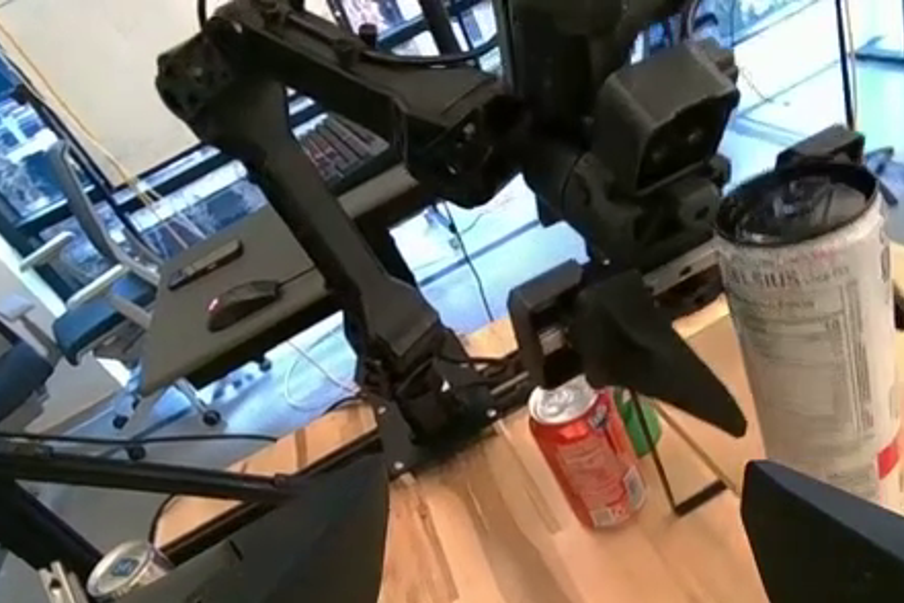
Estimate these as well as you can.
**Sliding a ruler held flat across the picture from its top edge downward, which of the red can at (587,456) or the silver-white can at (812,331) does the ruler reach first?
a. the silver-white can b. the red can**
a. the silver-white can

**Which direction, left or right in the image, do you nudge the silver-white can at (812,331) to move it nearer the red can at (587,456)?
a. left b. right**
a. left

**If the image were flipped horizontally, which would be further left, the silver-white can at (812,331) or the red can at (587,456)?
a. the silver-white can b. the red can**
a. the silver-white can

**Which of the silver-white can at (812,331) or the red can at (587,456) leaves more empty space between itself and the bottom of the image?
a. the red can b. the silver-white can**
b. the silver-white can

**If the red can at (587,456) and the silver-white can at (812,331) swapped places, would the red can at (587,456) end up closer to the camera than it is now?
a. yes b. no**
a. yes

